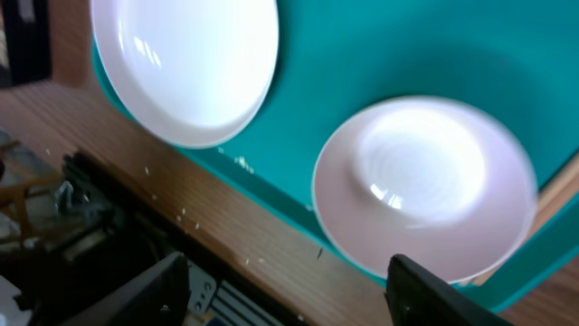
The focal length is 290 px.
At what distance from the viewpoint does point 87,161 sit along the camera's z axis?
36.7 centimetres

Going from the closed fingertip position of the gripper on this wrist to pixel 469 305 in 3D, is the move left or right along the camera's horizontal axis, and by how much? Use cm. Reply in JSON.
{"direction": "right", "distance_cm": 3.9}

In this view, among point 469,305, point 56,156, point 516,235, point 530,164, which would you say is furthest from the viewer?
point 56,156

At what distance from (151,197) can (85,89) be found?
0.141 m

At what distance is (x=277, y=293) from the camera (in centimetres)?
30.9

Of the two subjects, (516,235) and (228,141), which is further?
(228,141)

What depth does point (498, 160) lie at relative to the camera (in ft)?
0.560

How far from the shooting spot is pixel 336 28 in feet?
0.666

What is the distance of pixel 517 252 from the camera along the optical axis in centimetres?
20.2

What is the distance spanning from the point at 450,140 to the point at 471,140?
0.037ft

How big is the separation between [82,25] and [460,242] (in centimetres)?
38.9

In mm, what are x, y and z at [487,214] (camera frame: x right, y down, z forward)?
(125, 33, 181)

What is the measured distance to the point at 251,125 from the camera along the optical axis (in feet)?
0.835

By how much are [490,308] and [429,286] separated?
191 mm

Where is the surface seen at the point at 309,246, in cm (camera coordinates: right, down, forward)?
(2.1, 7.9, 27.3)

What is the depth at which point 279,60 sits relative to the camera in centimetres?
22.6

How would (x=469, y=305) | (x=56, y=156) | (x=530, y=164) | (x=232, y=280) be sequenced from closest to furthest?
(x=469, y=305), (x=530, y=164), (x=232, y=280), (x=56, y=156)

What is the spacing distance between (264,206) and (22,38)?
12.55 inches

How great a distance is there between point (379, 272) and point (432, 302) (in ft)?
0.449

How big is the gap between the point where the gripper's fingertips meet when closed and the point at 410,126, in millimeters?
138

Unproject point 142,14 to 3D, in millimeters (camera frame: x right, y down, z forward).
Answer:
(-127, -129, 256)

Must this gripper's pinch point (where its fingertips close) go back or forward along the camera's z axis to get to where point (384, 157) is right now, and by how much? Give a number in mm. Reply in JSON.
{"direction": "forward", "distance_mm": 112}

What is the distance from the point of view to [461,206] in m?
0.198

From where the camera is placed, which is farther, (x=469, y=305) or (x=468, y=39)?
(x=468, y=39)

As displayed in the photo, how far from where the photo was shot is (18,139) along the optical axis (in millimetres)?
414

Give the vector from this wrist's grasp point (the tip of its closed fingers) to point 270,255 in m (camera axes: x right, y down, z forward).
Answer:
(-0.016, 0.060, 0.201)
